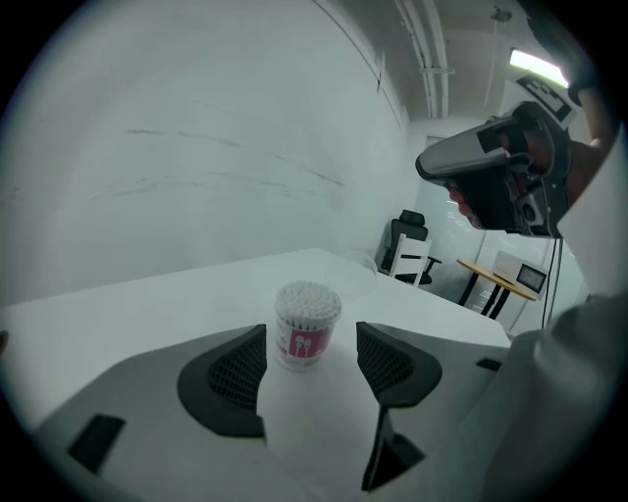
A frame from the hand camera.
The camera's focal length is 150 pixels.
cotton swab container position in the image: x=306, y=326
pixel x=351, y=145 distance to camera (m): 0.782
